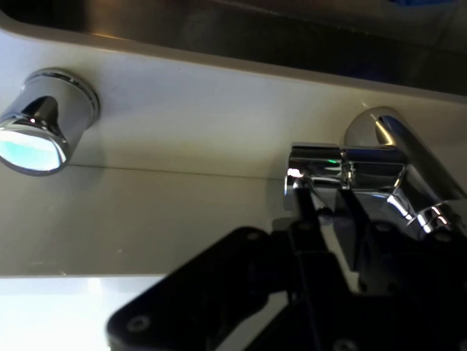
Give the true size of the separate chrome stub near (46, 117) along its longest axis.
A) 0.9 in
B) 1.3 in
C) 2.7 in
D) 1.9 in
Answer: C) 2.7 in
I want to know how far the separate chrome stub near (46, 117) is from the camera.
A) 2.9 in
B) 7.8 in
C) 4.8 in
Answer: B) 7.8 in
